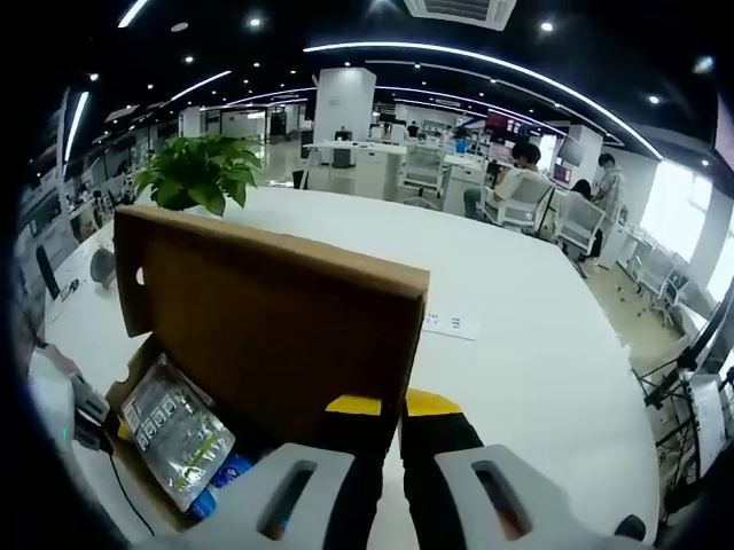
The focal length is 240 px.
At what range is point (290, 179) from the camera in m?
3.492

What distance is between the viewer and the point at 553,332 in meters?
0.404

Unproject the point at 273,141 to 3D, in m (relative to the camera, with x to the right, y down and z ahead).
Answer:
(-2.521, -3.114, 4.334)

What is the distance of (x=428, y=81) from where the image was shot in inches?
167.86

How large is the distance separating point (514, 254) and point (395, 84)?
6.008 meters

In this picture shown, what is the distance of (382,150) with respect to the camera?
2.592 m

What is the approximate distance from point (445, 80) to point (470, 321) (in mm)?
6060

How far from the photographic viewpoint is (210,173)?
0.402 m

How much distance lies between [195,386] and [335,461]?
0.760 ft

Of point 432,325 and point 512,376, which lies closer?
point 512,376

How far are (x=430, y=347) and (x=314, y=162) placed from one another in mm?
4143

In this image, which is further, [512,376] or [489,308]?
[489,308]

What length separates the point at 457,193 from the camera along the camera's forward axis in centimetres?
266.4

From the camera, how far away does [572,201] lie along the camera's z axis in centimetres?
184.4

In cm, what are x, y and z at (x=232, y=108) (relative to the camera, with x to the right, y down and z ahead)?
(-360.9, -404.2, 369.8)

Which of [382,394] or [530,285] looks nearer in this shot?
[382,394]

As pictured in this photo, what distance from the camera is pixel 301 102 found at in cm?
426.1

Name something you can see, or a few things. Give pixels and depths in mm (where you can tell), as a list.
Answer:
- pouch [174,431]
- potted plant [197,172]: 379 mm
- raised lid [270,321]
